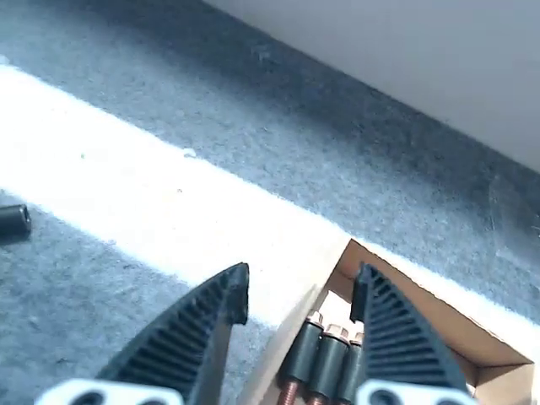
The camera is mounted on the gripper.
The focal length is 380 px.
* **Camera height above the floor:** 26.1 centimeters
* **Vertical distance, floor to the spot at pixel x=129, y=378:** 17.7 centimeters
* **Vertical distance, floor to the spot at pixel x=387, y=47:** 4.7 centimeters
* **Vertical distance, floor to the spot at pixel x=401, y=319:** 16.5 centimeters
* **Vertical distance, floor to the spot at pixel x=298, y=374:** 1.8 centimeters
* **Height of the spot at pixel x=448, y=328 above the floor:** 2.4 centimeters
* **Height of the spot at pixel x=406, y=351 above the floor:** 17.2 centimeters
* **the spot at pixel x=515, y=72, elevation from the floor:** 8.2 centimeters
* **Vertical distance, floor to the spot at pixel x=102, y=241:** 0.0 centimeters
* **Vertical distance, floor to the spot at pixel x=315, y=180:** 0.0 centimeters
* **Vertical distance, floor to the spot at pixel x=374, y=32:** 5.4 centimeters
